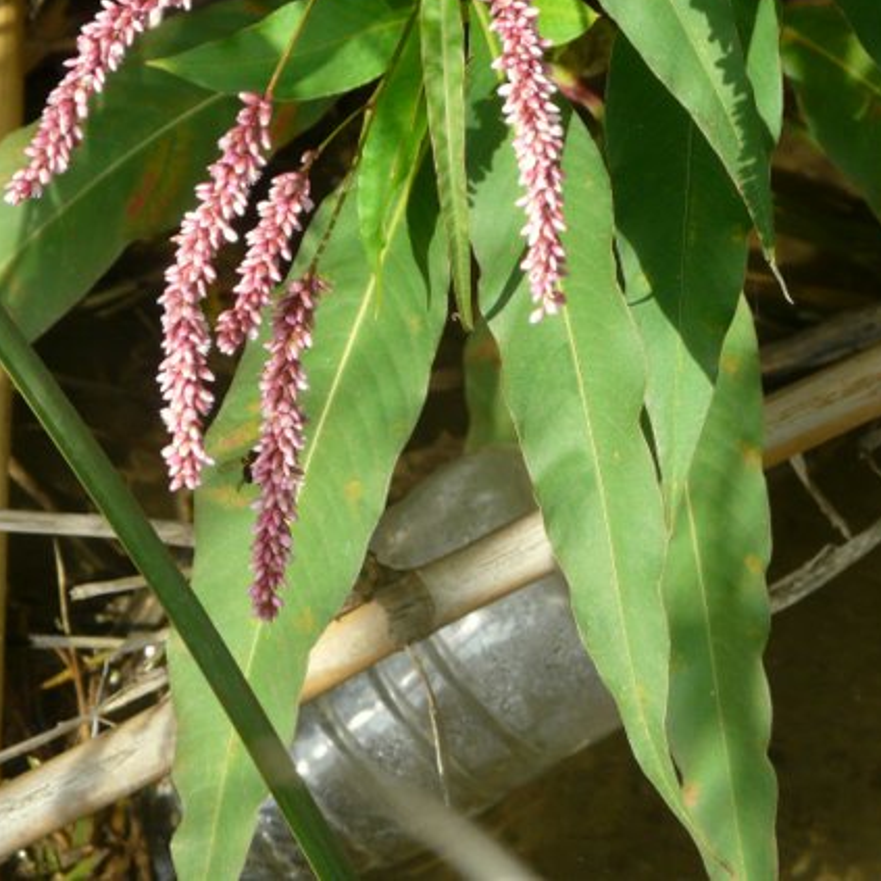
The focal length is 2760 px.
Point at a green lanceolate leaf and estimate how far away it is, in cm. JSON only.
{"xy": [584, 428], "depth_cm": 57.4}
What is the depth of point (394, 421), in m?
0.606
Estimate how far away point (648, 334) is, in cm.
57.9
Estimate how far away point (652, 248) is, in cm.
58.3
